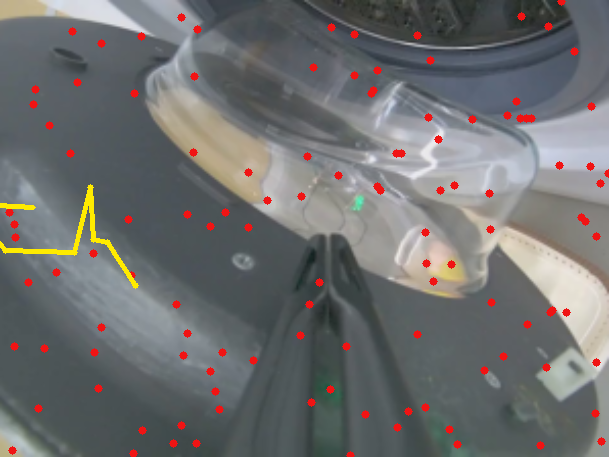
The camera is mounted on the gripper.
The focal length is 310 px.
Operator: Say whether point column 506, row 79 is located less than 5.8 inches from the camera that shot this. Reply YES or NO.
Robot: NO.
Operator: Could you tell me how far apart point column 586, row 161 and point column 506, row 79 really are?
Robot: 4.5 inches.
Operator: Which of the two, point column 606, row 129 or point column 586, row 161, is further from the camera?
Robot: Point column 586, row 161.
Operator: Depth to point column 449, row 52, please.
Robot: 13.5 inches.
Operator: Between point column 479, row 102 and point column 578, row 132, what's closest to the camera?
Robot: Point column 578, row 132.
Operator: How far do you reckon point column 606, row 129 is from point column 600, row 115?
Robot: 1.0 inches.
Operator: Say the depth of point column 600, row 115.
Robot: 8.4 inches.
